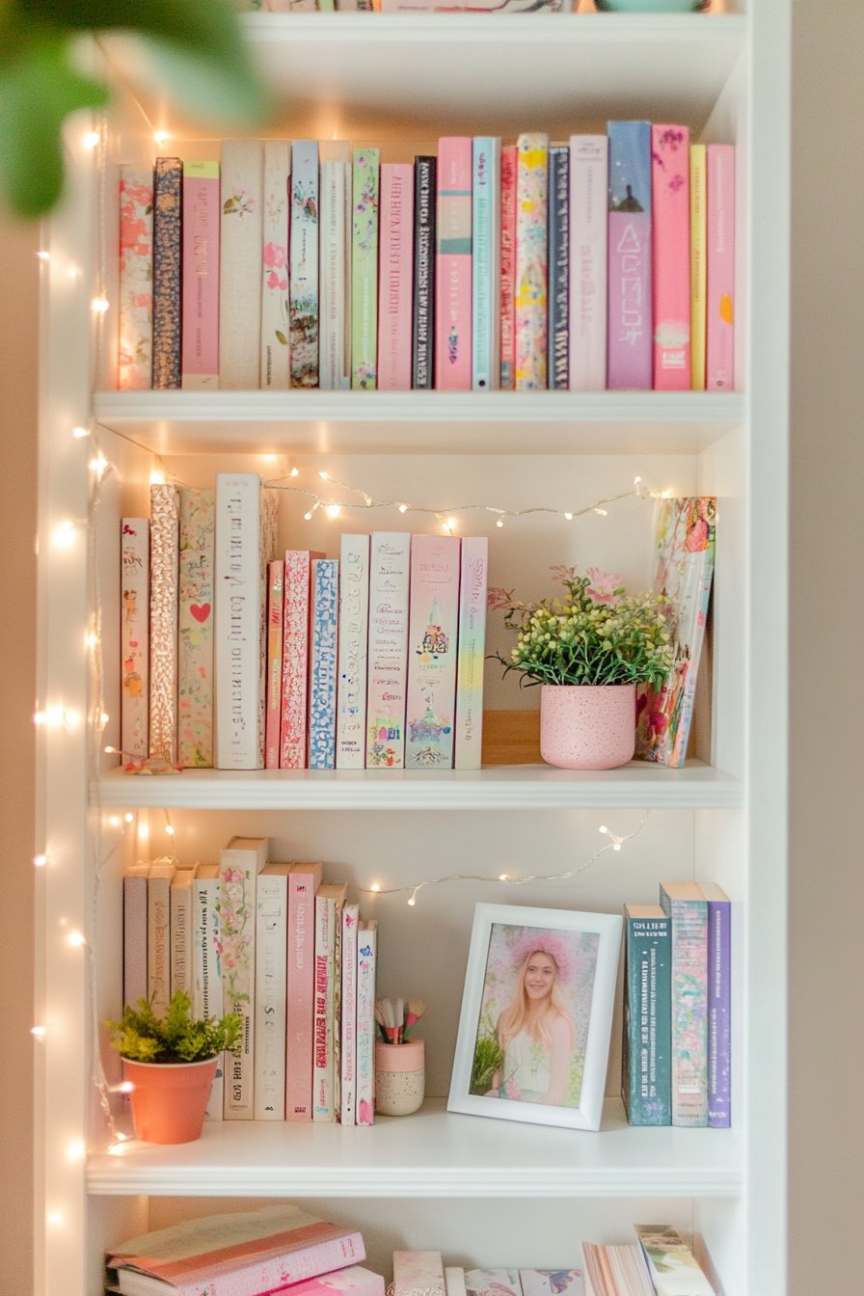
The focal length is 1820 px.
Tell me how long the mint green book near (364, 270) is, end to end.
Roughly 0.20m
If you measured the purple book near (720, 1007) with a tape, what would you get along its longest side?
Roughly 0.20m
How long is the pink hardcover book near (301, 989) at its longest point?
Roughly 0.22m
